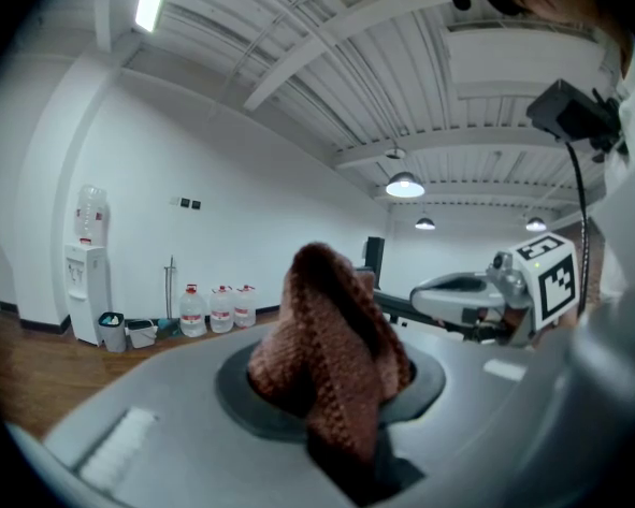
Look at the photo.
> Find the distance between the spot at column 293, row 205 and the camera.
~2.22 meters
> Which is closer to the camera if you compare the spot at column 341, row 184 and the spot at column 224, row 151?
the spot at column 224, row 151
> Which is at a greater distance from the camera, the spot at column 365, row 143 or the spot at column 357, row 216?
the spot at column 357, row 216
